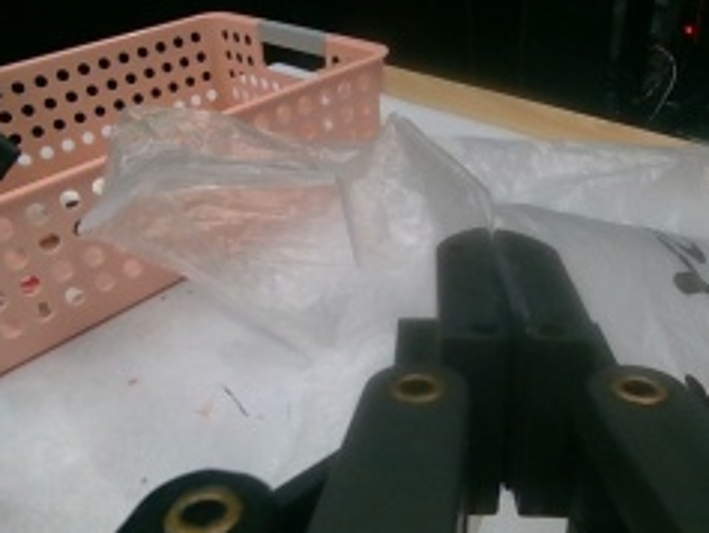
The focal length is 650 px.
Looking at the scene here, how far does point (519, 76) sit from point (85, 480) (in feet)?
4.942

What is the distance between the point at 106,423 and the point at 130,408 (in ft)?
0.035

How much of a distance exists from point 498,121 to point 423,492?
1.634 feet

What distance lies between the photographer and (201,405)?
285mm

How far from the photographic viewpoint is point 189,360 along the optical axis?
0.311 meters

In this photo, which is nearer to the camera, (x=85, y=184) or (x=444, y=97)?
(x=85, y=184)

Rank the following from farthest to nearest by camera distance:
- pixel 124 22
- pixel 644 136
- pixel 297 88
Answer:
1. pixel 124 22
2. pixel 644 136
3. pixel 297 88

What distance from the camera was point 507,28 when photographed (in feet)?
4.884

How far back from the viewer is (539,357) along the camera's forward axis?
75 mm

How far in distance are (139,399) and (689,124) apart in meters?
1.915

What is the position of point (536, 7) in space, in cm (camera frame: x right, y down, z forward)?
(42.0, -59.6, 145.1)

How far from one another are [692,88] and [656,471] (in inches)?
79.63

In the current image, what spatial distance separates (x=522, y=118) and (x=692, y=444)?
0.495 metres

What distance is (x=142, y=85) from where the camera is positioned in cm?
52.1

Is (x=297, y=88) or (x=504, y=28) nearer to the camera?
(x=297, y=88)

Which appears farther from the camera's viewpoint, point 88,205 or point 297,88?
point 297,88

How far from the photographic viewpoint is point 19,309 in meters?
0.314

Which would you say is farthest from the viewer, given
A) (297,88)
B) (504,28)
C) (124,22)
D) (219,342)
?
(504,28)

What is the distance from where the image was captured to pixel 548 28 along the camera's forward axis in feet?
4.892

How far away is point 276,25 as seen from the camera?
0.482 meters

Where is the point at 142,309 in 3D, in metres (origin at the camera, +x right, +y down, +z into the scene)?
(-0.107, 0.022, 0.350)

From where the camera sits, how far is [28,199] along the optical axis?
296 millimetres

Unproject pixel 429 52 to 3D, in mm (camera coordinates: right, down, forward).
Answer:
(172, -485, 1463)
